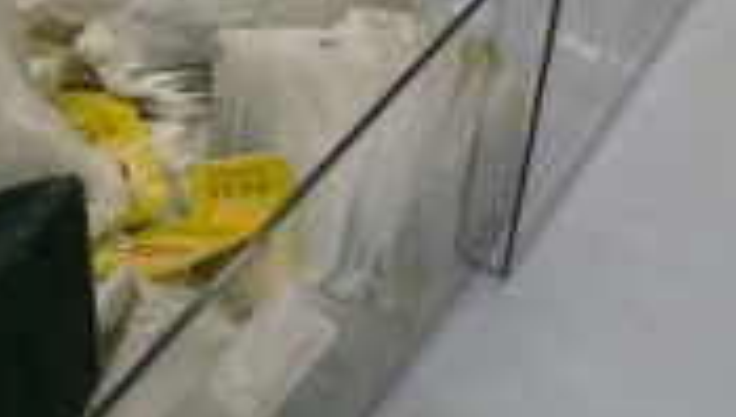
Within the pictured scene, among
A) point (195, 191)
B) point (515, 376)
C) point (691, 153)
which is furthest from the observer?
point (691, 153)

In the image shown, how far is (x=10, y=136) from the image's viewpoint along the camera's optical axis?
7.25 inches

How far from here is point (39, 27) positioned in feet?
0.75

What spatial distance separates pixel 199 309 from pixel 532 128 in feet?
0.38

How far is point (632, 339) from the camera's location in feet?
0.79

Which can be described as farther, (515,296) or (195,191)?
(515,296)

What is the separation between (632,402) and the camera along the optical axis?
0.747 feet

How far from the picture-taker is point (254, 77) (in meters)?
0.20

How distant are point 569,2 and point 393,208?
5.8cm

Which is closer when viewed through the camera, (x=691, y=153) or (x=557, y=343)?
(x=557, y=343)

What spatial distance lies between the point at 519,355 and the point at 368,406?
0.05 m

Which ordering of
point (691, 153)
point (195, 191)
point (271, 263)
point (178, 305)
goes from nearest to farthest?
point (271, 263), point (178, 305), point (195, 191), point (691, 153)

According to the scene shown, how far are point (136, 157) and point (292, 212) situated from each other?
88 millimetres

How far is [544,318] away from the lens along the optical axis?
0.24m

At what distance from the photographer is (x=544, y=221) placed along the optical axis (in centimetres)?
26.6

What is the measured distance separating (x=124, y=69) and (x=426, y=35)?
0.07m

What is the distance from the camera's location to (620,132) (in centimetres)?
29.3

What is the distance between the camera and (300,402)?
0.601 feet

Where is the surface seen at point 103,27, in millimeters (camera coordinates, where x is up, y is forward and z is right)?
(45, 229, -67)

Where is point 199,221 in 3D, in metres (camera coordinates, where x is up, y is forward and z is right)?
(-0.003, 0.206, -0.038)

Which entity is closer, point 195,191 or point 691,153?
point 195,191

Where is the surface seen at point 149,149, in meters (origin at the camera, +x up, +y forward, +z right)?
(0.014, 0.210, -0.050)

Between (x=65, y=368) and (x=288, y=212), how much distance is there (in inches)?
2.00
